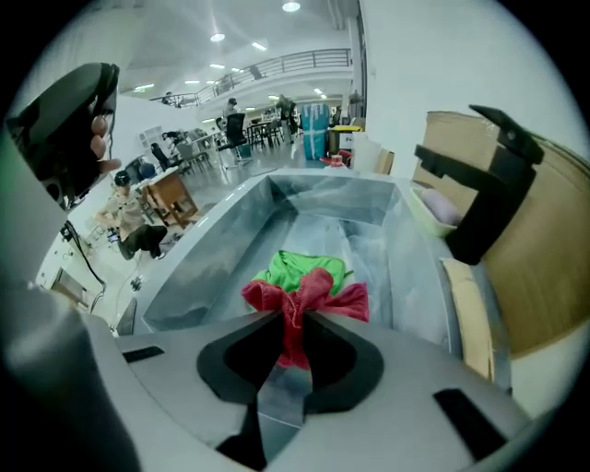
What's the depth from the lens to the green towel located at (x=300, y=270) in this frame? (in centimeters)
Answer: 27.8 centimeters or so.
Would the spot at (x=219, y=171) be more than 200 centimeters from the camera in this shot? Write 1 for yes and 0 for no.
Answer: 1
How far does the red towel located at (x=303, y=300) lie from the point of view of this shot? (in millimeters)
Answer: Roughly 108 millimeters.
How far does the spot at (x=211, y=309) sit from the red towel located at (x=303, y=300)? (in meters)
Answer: Straight line: 0.234 meters.
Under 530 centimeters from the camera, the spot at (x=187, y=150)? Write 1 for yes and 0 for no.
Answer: 1
